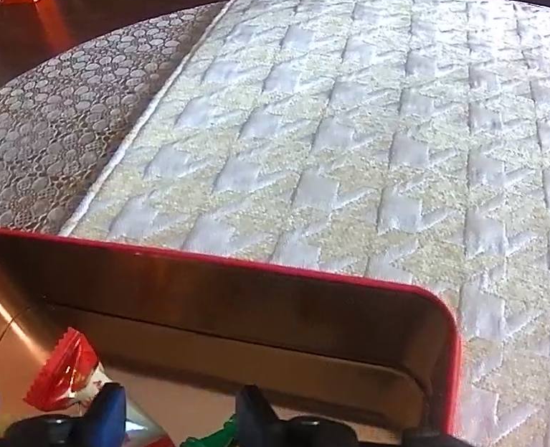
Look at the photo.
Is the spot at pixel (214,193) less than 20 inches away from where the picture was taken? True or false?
true
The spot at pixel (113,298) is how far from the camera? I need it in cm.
About 19.7 centimetres.
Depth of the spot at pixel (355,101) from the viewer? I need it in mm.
319 millimetres or so.
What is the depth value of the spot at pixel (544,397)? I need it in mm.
Roughly 183 millimetres.
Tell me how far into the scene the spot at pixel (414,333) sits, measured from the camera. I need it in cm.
Approximately 16.0 centimetres.
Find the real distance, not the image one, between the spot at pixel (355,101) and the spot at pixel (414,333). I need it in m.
Just about 0.191 metres.
